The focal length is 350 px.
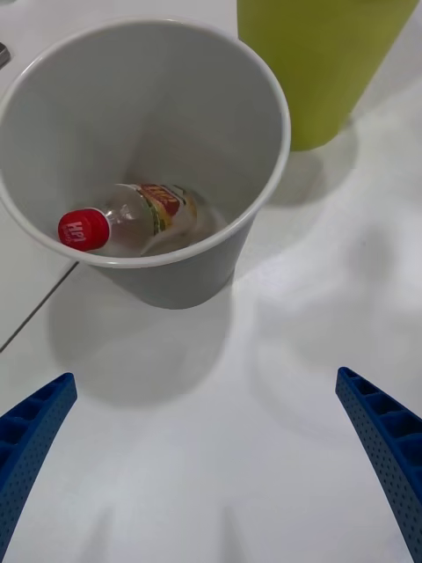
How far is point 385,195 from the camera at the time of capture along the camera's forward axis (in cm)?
47.2

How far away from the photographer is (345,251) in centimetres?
44.9

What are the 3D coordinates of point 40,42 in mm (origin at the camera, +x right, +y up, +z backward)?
(-284, 402, -571)

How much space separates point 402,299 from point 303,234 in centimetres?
14.7

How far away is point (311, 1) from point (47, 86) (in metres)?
0.224

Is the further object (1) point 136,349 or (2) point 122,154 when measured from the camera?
(1) point 136,349

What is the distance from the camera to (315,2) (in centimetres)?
28.1

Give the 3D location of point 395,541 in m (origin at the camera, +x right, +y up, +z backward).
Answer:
(0.192, -0.268, -0.356)

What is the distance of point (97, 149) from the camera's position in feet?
1.097

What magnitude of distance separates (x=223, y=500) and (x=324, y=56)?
464 millimetres

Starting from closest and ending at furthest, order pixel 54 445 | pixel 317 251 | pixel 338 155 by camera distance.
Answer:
pixel 54 445 < pixel 317 251 < pixel 338 155

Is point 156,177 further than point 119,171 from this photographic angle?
Yes

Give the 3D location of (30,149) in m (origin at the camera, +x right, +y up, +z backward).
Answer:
(-0.140, 0.104, -0.267)

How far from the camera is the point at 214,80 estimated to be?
28.4cm

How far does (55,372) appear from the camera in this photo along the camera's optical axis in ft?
1.350

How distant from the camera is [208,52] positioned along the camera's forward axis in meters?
0.269

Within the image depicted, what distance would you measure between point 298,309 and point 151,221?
0.221m

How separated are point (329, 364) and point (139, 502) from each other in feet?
0.859

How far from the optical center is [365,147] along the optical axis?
0.495m

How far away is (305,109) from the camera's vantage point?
404mm

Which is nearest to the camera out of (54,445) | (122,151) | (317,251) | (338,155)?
(122,151)

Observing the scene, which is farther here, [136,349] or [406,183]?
[406,183]

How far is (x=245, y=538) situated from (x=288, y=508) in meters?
0.055
